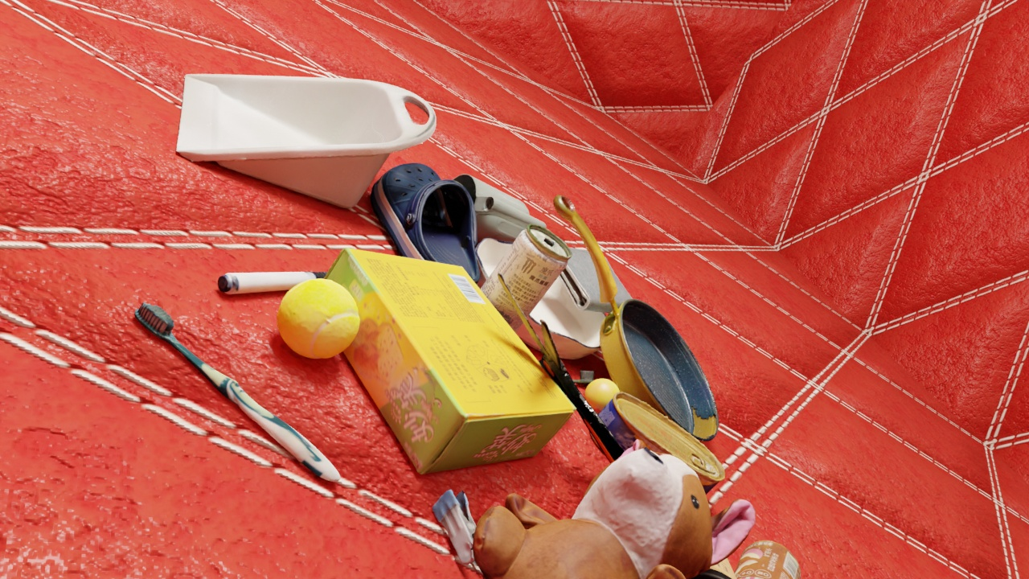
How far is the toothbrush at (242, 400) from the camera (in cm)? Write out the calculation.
Edges: (141, 306), (339, 480)
True span parallel to the image plane ≈ 18.6 cm
Apparent span = sqrt((339 - 141)^2 + (480 - 306)^2) = 264 px
Focal length ≈ 740 px
Distance = focal length * true span / apparent span = 740 * 18.6 / 264 = 52.1 cm
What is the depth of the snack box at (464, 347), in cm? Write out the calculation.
Edges: (348, 249), (511, 460)
True span parallel to the image plane ≈ 24.2 cm
Apparent span = sqrt((511 - 348)^2 + (460 - 249)^2) = 267 px
Distance = focal length * true span / apparent span = 740 * 24.2 / 267 = 67.1 cm
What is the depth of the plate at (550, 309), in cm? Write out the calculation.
Edges: (479, 244), (595, 353)
True span parallel to the image plane ≈ 20.3 cm
Apparent span = sqrt((595 - 479)^2 + (353 - 244)^2) = 159 px
Distance = focal length * true span / apparent span = 740 * 20.3 / 159 = 94.5 cm
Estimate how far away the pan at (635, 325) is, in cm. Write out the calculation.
Edges: (554, 206), (714, 401)
True span parallel to the image plane ≈ 30.4 cm
Apparent span = sqrt((714 - 554)^2 + (401 - 206)^2) = 252 px
Distance = focal length * true span / apparent span = 740 * 30.4 / 252 = 89.3 cm
